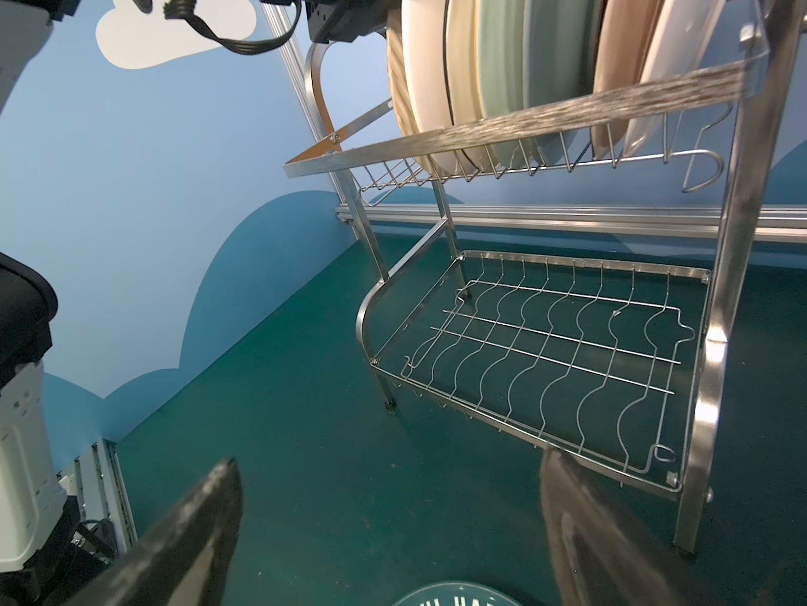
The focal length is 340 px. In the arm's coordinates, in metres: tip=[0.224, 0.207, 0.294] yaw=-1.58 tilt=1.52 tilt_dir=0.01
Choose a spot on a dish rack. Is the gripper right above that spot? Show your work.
Dish rack: pixel (576, 352)
Where the gripper would land: below the picture
Offset right in the picture: about 0.173 m
Offset up in the picture: about 0.272 m
Picture right, in the arm's axes = (cos(yaw), sin(yaw)) = (cos(-1.58), sin(-1.58)) = (-0.009, -1.000)
Picture up, in the arm's axes = (-sin(yaw), cos(yaw)) = (1.000, -0.009)
Move = offset right * picture right + offset up * picture up = 0.173 * (-0.009, -1.000) + 0.272 * (1.000, -0.009) = (0.270, -0.175) m
New position = tip + move = (0.224, 0.207) + (0.270, -0.175) = (0.494, 0.032) m
Length of the move = sqrt(0.270^2 + (-0.175)^2) = 0.322 m
Lined up (within 0.02 m)? 0.322 >= 0.02, so no
